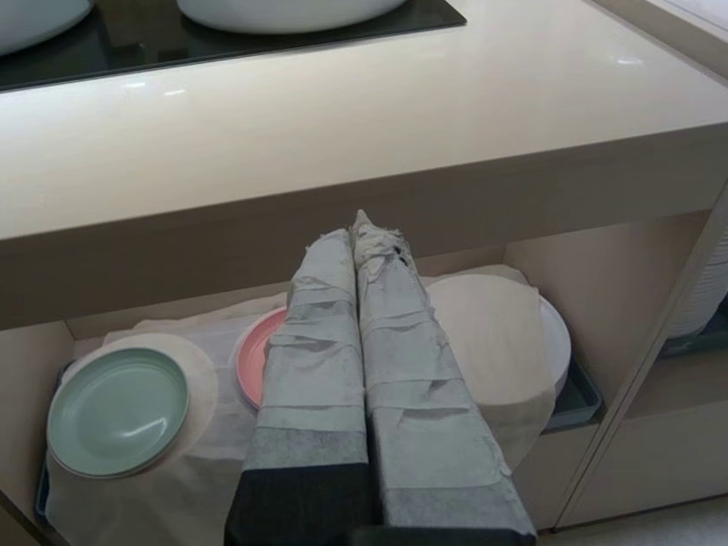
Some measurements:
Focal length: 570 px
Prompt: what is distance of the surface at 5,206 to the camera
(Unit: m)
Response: 0.405 metres from the camera.

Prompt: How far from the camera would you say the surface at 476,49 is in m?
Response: The depth is 0.593 metres.

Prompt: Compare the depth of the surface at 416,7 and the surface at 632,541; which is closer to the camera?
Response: Should be the surface at 416,7.

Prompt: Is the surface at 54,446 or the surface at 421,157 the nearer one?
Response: The surface at 421,157 is nearer.

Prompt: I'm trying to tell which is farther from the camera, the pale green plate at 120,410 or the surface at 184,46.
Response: I think the pale green plate at 120,410.

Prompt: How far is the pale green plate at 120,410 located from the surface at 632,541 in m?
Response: It comes to 0.976 metres.

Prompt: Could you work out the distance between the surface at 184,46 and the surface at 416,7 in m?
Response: ~0.284 metres

